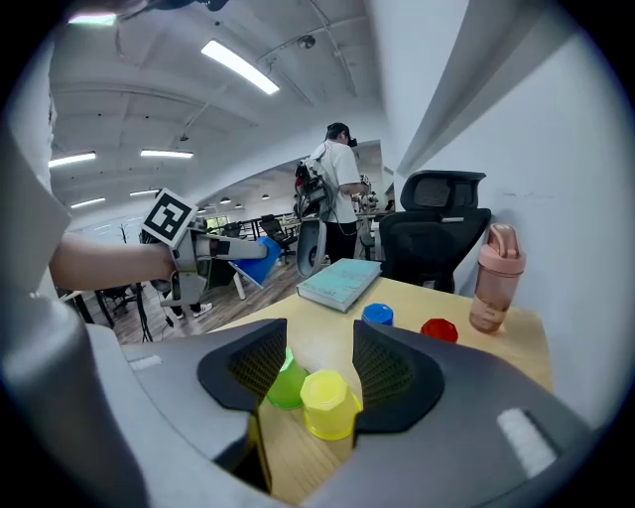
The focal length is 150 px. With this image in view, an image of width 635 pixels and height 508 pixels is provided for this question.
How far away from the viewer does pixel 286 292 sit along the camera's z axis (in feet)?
6.139

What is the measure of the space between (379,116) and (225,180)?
4.209 meters

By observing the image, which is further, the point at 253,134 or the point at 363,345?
the point at 253,134

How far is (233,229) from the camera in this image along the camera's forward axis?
3.101m

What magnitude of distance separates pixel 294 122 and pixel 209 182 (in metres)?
3.388

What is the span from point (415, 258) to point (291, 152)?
330.1cm

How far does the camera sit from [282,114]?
8.647 ft

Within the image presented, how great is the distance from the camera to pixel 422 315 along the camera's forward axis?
268mm

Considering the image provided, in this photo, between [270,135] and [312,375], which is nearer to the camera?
[312,375]

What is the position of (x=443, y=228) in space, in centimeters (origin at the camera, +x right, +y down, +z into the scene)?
(48.2, -7.4, 47.6)

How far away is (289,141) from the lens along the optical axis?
283.2cm

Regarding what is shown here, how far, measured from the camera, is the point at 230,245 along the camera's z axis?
0.202m

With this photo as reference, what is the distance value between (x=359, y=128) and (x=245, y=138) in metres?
2.825

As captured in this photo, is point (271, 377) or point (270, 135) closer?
point (271, 377)

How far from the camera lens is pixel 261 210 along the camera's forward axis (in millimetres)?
5209

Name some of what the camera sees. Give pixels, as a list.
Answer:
- yellow cup [326,403]

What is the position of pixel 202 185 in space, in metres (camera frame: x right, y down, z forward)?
(-3.990, -2.182, 4.205)

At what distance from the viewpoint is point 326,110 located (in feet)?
7.675
